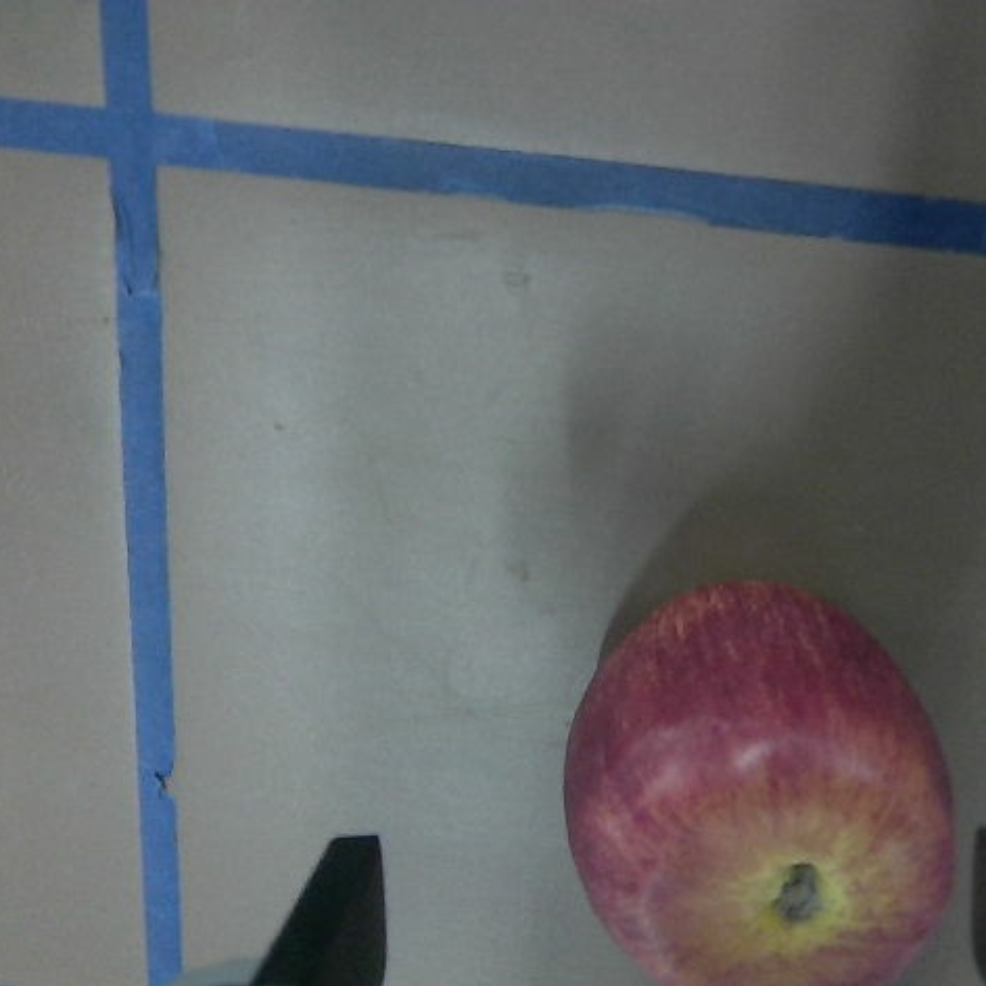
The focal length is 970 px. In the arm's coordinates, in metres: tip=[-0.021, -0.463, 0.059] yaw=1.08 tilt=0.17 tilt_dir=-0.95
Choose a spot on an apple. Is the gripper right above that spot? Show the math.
Apple: at (761, 805)
Where the gripper would land: (672, 834)
Gap right in the image ≈ 0.015 m
Gap up in the image ≈ 0.006 m
Image right, in the arm's axes = (cos(yaw), sin(yaw)) = (cos(1.08), sin(1.08)) = (0.471, 0.882)
Image up, in the arm's axes = (-sin(yaw), cos(yaw)) = (-0.882, 0.471)
Move = gap right * image right + gap up * image up = 0.015 * (0.471, 0.882) + 0.006 * (-0.882, 0.471) = (0.002, 0.016) m
Target = tip + move = (-0.021, -0.463) + (0.002, 0.016) = (-0.019, -0.447) m
Distance to move = sqrt(0.002^2 + 0.016^2) = 0.016 m
Lined up (within 0.02 m)? 0.016 < 0.02, so yes
